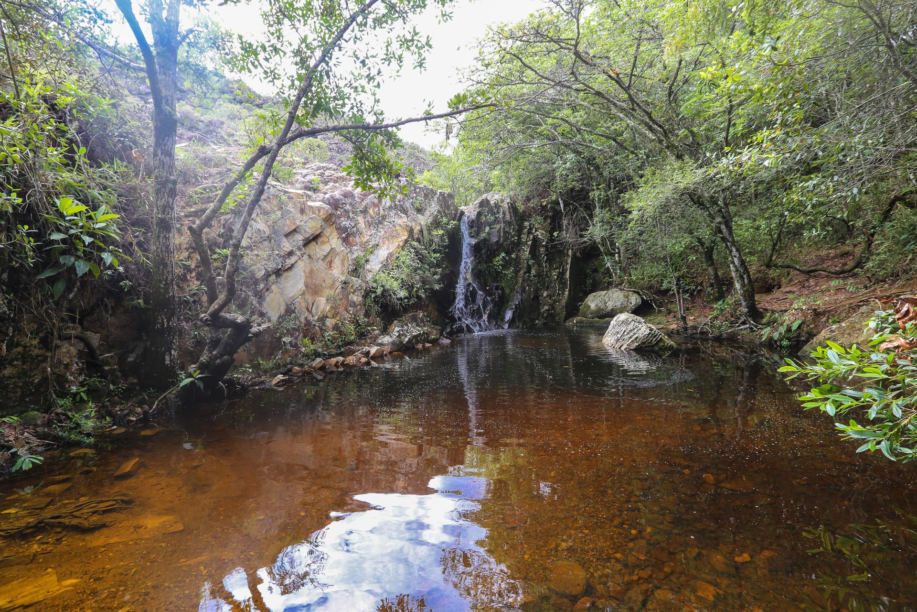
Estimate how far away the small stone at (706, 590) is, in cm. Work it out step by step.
Endpoints: (694, 583), (721, 594)
Real size ≈ 14.1 cm
Size in pixels = sqrt((721 - 694)^2 + (594 - 583)^2) = 29 px
Focal length ≈ 350 px
Distance = focal length * real size / size in pixels = 350 * 14.1 / 29 = 170.2 cm
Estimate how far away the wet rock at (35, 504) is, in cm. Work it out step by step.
Endpoints: (22, 505), (51, 501)
Real size ≈ 20.9 cm
Size in pixels = sqrt((51 - 22)^2 + (505 - 501)^2) = 29 px
Distance = focal length * real size / size in pixels = 350 * 20.9 / 29 = 252.2 cm
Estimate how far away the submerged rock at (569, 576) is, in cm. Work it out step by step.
Endpoints: (547, 579), (586, 579)
Real size ≈ 20.4 cm
Size in pixels = 586 - 547 = 39 px
Distance = focal length * real size / size in pixels = 350 * 20.4 / 39 = 183.1 cm
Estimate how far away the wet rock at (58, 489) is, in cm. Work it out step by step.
Endpoints: (40, 492), (72, 485)
Real size ≈ 24.7 cm
Size in pixels = sqrt((72 - 40)^2 + (492 - 485)^2) = 33 px
Distance = focal length * real size / size in pixels = 350 * 24.7 / 33 = 262.0 cm
